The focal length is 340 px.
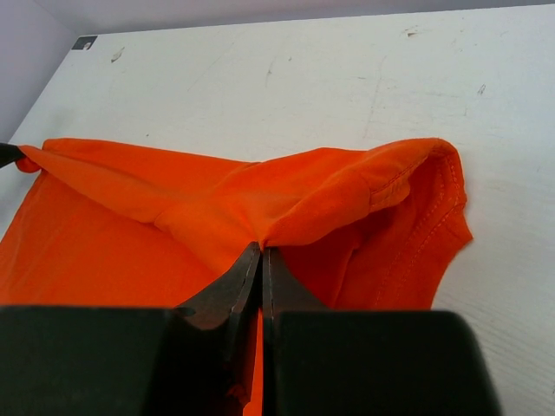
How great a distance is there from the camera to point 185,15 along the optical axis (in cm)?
46.2

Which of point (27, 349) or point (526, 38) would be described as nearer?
point (27, 349)

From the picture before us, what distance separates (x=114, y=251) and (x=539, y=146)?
1.176 ft

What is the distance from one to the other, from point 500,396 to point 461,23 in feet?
0.778

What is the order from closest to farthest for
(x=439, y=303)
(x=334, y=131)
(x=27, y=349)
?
(x=27, y=349) < (x=439, y=303) < (x=334, y=131)

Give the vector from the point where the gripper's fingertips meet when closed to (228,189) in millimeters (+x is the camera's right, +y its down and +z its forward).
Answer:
(-35, -36, 134)

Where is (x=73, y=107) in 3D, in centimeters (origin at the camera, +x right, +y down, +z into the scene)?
(-35.9, -18.5, 59.0)

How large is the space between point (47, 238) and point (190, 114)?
252mm

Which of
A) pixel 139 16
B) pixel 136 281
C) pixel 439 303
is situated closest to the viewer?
pixel 439 303

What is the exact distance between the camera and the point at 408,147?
176 mm

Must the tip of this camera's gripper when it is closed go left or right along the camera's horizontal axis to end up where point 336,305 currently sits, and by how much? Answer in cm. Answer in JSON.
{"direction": "right", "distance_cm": 4.1}

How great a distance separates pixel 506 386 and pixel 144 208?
0.301 meters

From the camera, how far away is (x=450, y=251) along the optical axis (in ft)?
0.604

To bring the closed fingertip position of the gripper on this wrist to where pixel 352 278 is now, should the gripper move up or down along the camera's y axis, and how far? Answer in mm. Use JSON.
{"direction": "down", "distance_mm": 22}

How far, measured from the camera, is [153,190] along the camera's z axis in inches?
13.15

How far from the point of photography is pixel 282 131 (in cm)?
29.1

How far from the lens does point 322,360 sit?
30 mm

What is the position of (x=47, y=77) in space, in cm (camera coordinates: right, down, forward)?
(-51.6, -30.4, 75.1)

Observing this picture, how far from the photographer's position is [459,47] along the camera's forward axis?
233 mm

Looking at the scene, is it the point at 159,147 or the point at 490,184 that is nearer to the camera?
the point at 490,184

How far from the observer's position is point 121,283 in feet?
1.047

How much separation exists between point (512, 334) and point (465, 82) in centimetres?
15.6

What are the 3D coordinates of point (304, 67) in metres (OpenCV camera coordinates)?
(0.025, -0.133, 0.309)

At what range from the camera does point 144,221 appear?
32.7 centimetres

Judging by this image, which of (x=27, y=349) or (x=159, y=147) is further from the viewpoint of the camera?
(x=159, y=147)

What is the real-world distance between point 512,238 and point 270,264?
5.36 inches

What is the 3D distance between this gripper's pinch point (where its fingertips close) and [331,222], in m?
0.033
